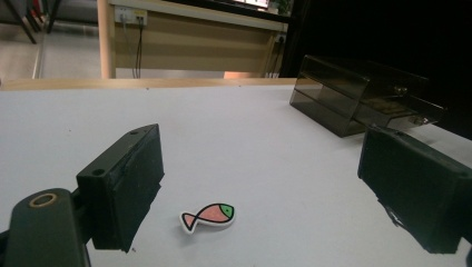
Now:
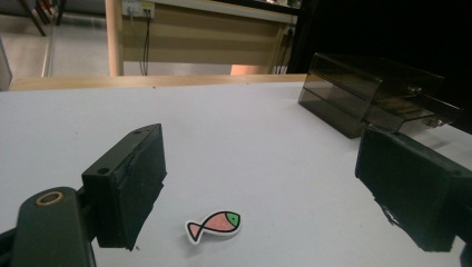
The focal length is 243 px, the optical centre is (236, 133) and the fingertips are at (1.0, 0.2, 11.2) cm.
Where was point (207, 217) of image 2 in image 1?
[201, 208]
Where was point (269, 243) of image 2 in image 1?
[263, 233]
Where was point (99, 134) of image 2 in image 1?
[93, 131]
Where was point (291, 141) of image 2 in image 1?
[283, 140]
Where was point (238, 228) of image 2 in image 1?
[232, 219]
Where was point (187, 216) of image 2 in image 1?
[182, 207]
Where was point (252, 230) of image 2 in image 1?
[246, 221]
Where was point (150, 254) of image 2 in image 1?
[145, 244]
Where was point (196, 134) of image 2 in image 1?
[190, 132]
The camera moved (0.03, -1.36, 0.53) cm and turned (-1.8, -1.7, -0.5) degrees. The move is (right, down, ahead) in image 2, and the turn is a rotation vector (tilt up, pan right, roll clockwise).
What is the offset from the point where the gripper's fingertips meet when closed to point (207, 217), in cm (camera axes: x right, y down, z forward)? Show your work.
Match in image 1: (201, 208)
Lens distortion: small
Corrected for the turn = (201, 208) rotated by (1.8, 1.7, 0.5) degrees = (208, 199)
Shift in y = 199 - 217 = -18 px
Pixels from centre = 199 - 133 = 66 px
Depth = (focal length * move down - pixels from centre * move ahead) / shift = (243 * (-1.36) - 66 * 0.53) / (-18) = (-330.48 - 34.98) / (-18) = -365.46 / (-18) = 20.3 cm
Right of the camera = (x - centre x) * depth / focal length = (207 - 236) * 20.3 / 243 = -2.4 cm
Down from the camera = (y - centre y) * depth / focal length = (217 - 133) * 20.3 / 243 = 7.0 cm
Offset = (right, down, depth) - fingertips = (-2.4, 7.0, 20.3) - (1.0, 0.2, 11.2) = (-3.4, 6.8, 9.1) cm
Between the fingers? no
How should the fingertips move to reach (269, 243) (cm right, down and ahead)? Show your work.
Match in image 1: (263, 233)
Lens distortion: small
Corrected for the turn = (263, 233) rotated by (1.8, 1.7, 0.5) degrees = (269, 225)
Shift in y = 225 - 243 = -18 px
Pixels from centre = 225 - 133 = 92 px
Depth = (focal length * move down - pixels from centre * move ahead) / shift = (243 * (-1.36) - 92 * 0.53) / (-18) = (-330.48 - 48.76) / (-18) = -379.24 / (-18) = 21.1 cm
Right of the camera = (x - centre x) * depth / focal length = (269 - 236) * 21.1 / 243 = 2.9 cm
Down from the camera = (y - centre y) * depth / focal length = (243 - 133) * 21.1 / 243 = 9.6 cm
Offset = (right, down, depth) - fingertips = (2.9, 9.6, 21.1) - (1.0, 0.2, 11.2) = (1.9, 9.4, 9.9) cm
Between the fingers? no
